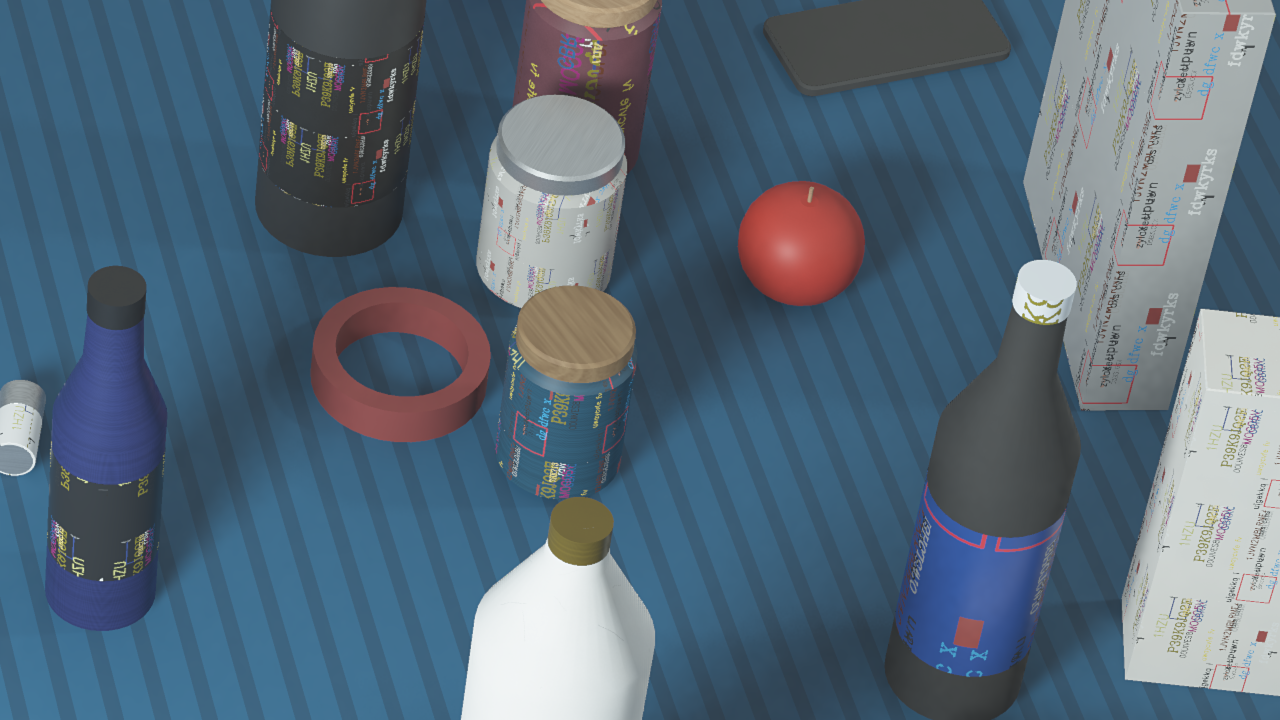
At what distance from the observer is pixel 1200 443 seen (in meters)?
2.561

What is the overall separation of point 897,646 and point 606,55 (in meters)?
0.417

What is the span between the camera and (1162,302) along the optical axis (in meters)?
2.783

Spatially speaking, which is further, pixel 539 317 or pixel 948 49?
pixel 948 49

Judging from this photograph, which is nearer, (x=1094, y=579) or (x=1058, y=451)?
(x=1058, y=451)

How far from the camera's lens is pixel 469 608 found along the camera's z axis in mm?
2675

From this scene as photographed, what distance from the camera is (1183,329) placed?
280.1 centimetres

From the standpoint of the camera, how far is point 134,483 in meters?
2.557

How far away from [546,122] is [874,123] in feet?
0.919

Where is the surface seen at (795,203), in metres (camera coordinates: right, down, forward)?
(0.090, -0.091, 2.837)

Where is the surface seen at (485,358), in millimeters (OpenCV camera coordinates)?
(-88, -1, 2780)

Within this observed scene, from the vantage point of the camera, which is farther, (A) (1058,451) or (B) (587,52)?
(B) (587,52)

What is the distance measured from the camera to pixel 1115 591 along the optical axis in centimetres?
274.0

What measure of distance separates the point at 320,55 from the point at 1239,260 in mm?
588

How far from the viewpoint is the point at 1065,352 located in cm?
287.3

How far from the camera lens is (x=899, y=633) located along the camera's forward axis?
8.670ft

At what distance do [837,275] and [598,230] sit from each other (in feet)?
0.476
